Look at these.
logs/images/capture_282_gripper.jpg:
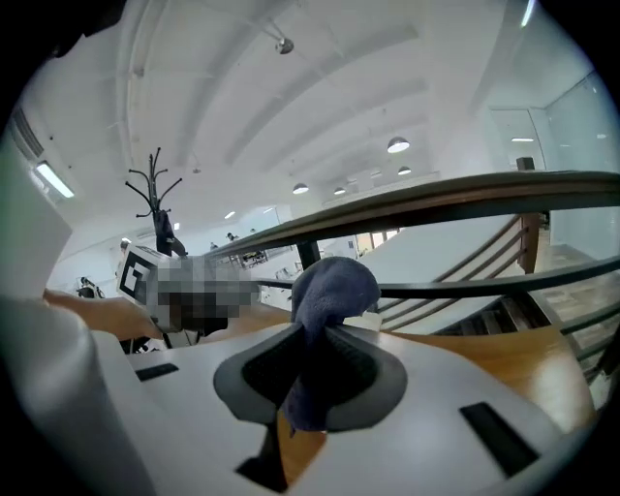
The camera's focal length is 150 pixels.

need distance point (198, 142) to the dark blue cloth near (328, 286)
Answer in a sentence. They're about 5.23 meters apart.
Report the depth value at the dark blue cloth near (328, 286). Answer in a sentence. The dark blue cloth near (328, 286) sits about 0.11 meters away.
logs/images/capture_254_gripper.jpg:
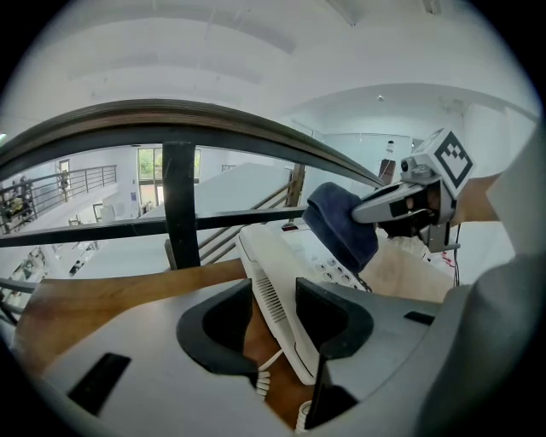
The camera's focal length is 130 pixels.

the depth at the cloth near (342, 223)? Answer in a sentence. It's roughly 0.18 meters from the lens.
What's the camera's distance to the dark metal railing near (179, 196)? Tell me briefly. Looks like 0.22 meters.
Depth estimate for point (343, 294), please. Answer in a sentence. It's about 0.07 meters away.
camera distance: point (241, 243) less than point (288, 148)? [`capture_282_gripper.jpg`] yep
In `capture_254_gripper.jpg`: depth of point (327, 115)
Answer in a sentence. It's roughly 3.90 meters from the lens.
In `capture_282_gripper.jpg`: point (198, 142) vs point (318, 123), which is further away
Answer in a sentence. I think point (318, 123).
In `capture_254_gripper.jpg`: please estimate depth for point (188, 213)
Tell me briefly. About 0.24 meters from the camera.
